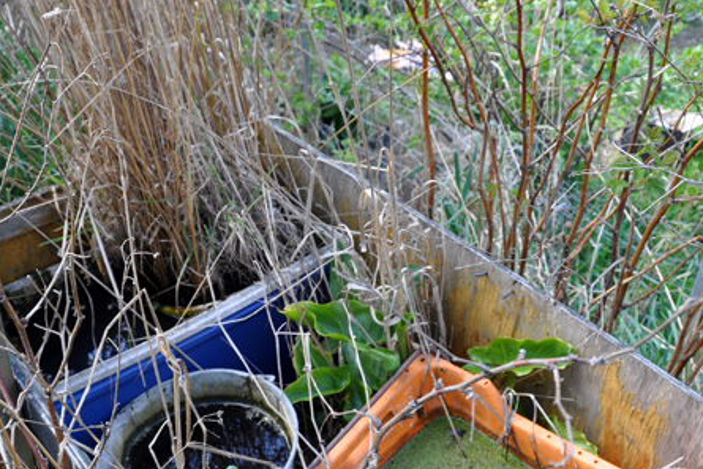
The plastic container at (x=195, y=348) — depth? Looks like 1.93 meters.
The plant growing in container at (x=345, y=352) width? Roughly 0.23 meters.
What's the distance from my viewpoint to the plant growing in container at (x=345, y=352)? Looks like 1.91 meters.
